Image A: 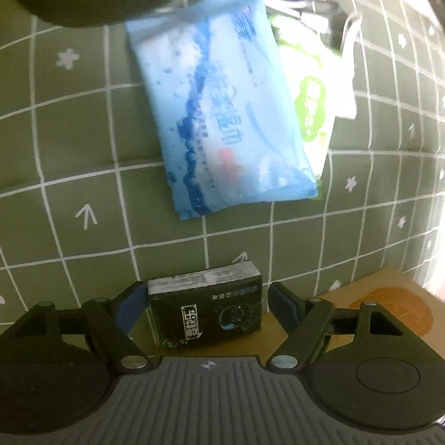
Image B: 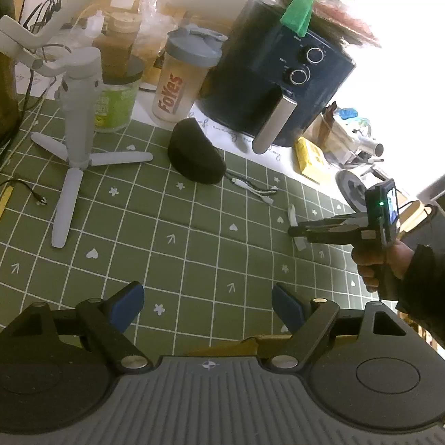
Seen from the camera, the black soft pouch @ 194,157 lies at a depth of 38.6 cm.
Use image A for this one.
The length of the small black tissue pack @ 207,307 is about 7.1 cm.
